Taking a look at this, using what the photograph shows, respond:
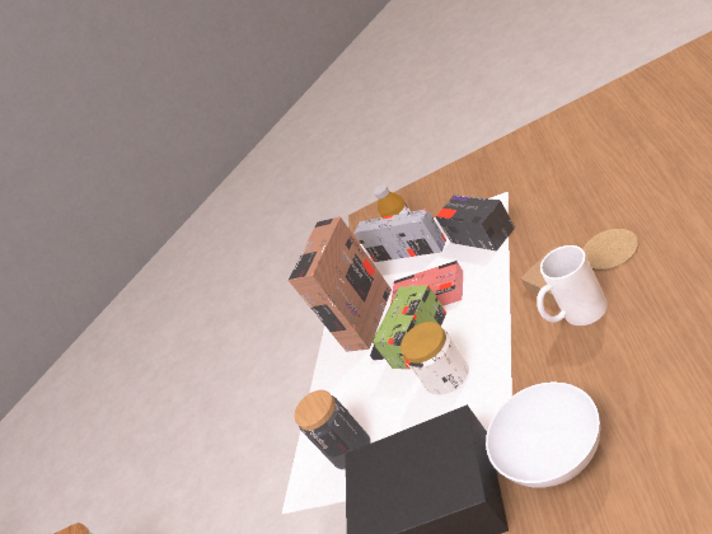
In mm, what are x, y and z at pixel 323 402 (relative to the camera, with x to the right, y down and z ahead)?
(-51, 215, 1191)

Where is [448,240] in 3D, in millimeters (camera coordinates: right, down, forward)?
(192, -54, 1557)

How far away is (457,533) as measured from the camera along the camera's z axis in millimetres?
1005

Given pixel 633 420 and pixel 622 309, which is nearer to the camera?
pixel 633 420

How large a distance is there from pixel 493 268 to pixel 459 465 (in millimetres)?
490

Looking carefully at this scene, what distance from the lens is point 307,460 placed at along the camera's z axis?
130.9cm

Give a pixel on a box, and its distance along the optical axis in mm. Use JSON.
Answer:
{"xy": [341, 285], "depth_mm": 1394}

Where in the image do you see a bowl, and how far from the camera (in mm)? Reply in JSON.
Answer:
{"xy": [543, 435], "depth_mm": 1086}

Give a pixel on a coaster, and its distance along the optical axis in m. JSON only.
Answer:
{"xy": [610, 248], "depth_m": 1.290}

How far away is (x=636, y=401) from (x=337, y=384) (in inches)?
22.26

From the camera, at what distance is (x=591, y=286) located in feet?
3.819

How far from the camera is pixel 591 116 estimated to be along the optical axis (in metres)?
1.616

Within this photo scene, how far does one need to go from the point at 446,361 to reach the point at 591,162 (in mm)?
571

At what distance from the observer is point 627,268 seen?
1.241 meters

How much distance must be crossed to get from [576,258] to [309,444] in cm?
56.4

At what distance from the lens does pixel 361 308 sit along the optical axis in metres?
1.437

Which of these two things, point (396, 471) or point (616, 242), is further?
point (616, 242)

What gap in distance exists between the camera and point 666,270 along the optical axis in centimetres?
119.4

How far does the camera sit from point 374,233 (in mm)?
1571
